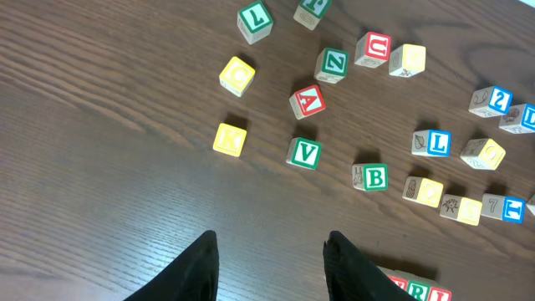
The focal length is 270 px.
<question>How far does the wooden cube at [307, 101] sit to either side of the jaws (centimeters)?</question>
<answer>About 4.3 centimeters to the right.</answer>
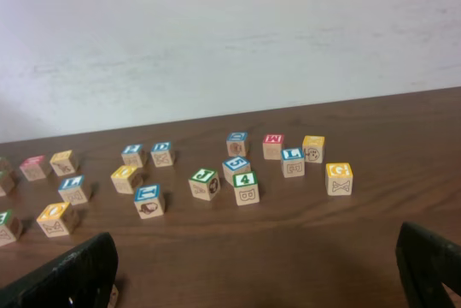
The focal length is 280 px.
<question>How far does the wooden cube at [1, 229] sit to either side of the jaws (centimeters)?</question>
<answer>About 30.9 centimeters to the left.</answer>
